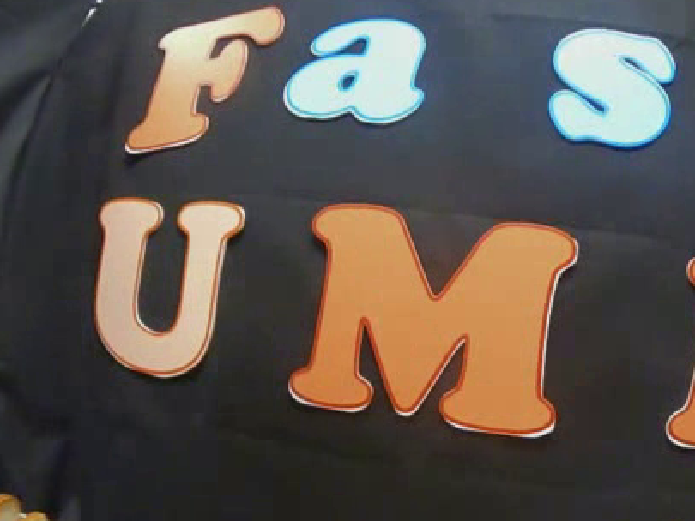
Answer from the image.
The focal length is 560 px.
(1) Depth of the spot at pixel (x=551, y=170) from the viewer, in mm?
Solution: 720 millimeters
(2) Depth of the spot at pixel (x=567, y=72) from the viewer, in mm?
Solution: 754 millimeters
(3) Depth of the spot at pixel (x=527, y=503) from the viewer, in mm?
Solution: 628 millimeters
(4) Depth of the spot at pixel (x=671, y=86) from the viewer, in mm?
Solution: 704 millimeters
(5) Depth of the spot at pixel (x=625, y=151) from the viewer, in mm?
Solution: 697 millimeters
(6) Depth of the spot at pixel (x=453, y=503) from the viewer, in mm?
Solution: 658 millimeters
